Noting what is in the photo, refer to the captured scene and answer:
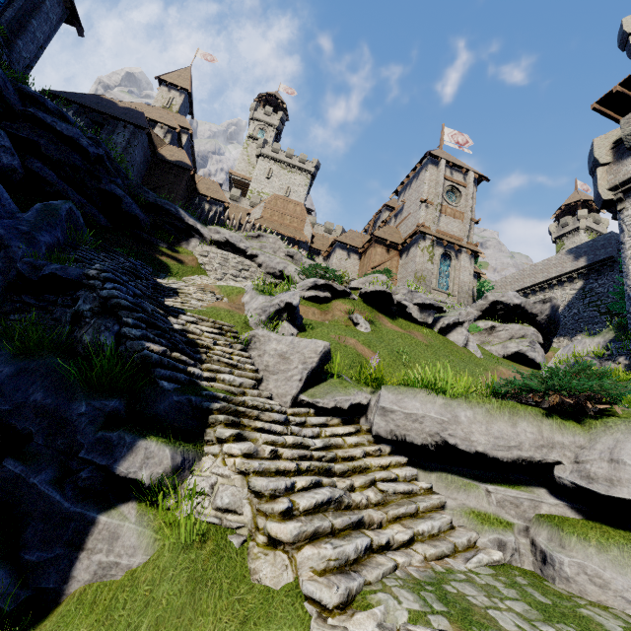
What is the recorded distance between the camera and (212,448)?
15.5 ft

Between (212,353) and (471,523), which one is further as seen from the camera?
(212,353)

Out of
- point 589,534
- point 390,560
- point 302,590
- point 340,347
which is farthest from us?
point 340,347

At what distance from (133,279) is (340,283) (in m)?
9.73

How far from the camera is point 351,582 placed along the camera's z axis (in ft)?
10.6

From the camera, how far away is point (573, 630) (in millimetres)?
3377

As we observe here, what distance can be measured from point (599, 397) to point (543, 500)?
7.27 feet

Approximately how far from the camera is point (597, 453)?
509 centimetres

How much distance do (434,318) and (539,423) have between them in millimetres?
12970

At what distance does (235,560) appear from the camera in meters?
3.59

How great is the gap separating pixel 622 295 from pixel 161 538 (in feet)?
93.7

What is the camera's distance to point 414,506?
525cm

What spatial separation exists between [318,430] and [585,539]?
4411 millimetres

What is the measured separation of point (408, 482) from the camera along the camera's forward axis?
6016 millimetres

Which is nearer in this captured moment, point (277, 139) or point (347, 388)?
point (347, 388)

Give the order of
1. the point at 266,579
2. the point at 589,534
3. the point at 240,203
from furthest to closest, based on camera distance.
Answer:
1. the point at 240,203
2. the point at 589,534
3. the point at 266,579

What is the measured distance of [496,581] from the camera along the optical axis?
4.24m

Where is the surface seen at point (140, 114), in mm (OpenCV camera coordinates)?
(-13954, -15998, 25156)

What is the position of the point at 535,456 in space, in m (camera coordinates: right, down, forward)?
(3.80, 2.44, 5.44)

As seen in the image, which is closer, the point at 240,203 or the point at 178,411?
the point at 178,411

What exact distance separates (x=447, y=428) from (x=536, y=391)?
1.83 meters

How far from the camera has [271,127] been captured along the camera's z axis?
61.7m

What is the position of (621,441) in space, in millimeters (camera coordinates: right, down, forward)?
(4889, 2008, 5039)
